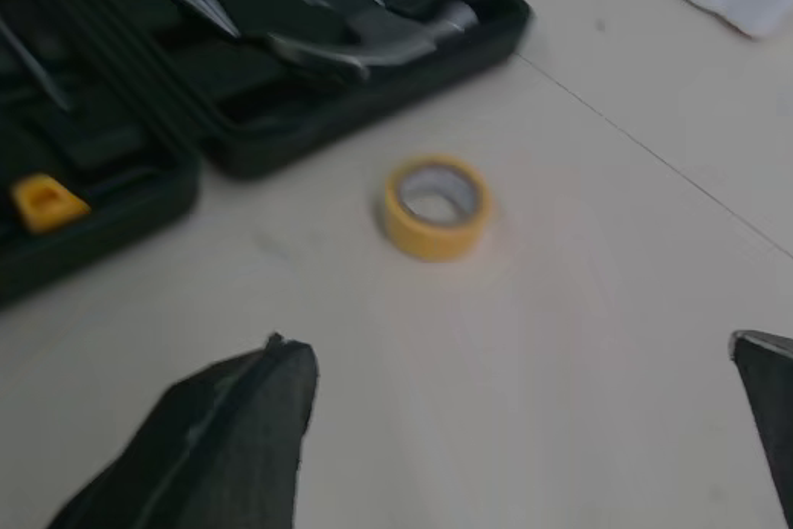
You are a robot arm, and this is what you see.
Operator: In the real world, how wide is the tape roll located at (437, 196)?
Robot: I'd put it at 4.7 cm.
